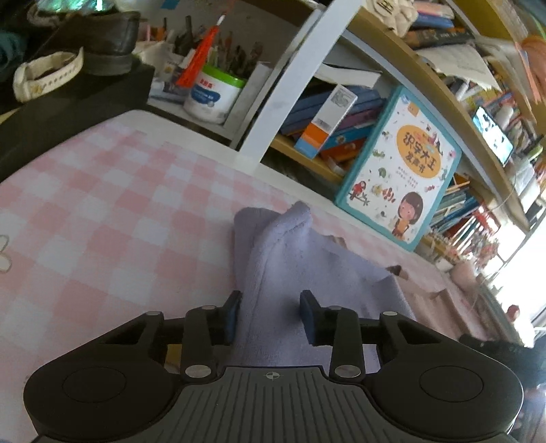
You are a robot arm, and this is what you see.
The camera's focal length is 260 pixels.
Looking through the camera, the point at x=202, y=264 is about 182 millimetres away.
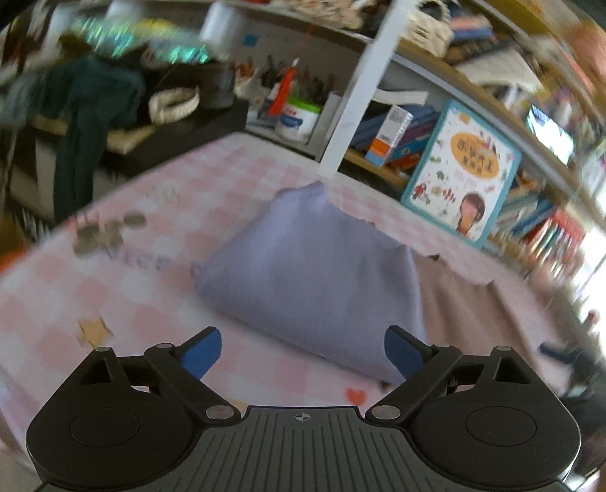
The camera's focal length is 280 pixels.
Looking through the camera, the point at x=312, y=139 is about 622 millimetres away.
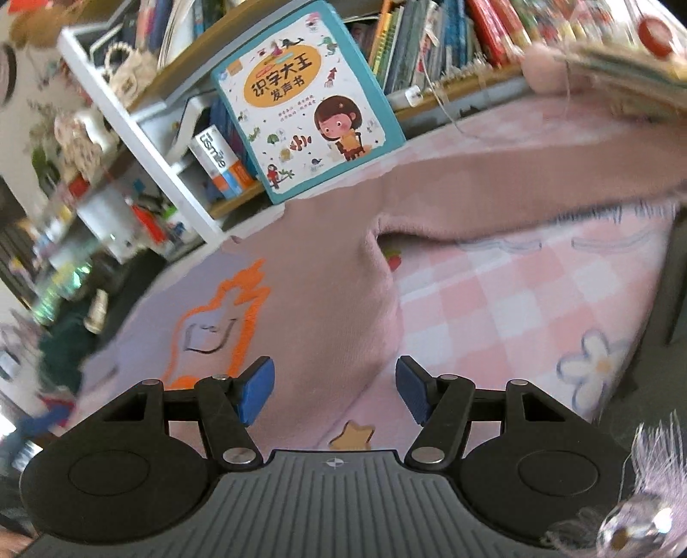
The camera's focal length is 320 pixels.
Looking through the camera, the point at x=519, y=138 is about 276 millimetres away.
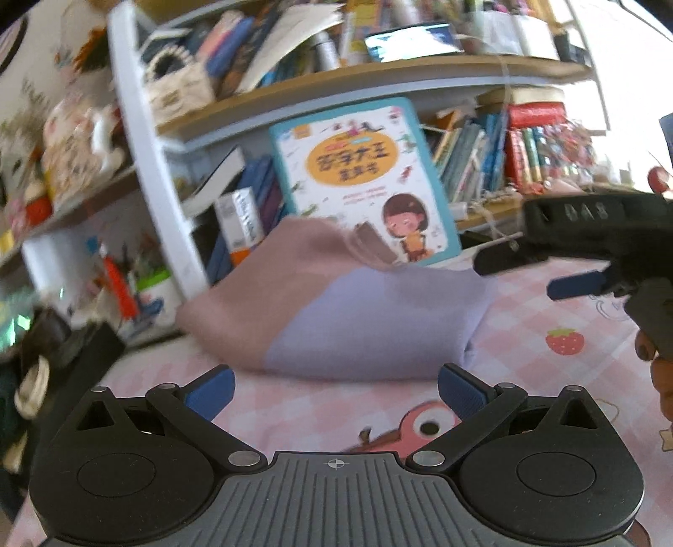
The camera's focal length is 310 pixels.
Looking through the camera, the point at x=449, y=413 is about 204 millimetres away.
